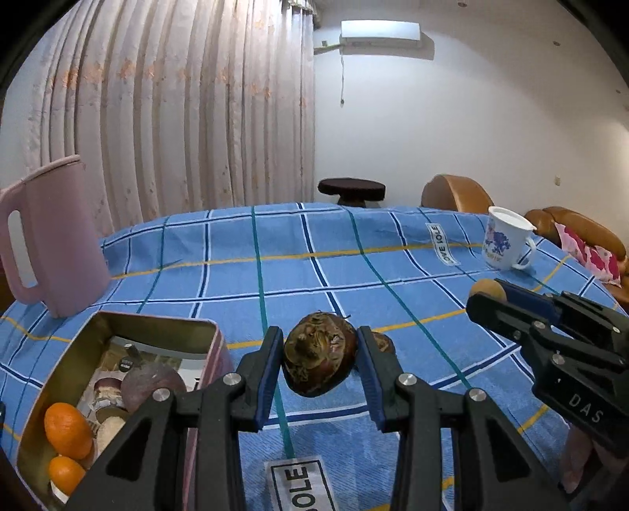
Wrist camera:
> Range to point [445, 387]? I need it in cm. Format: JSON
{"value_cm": 16.6}
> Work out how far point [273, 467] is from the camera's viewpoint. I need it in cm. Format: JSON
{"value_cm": 11.4}
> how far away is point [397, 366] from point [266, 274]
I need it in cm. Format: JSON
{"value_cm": 25.0}
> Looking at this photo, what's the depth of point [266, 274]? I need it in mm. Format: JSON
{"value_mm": 316}
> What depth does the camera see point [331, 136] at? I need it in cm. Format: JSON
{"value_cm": 229.7}
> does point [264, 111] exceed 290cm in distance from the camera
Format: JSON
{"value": false}
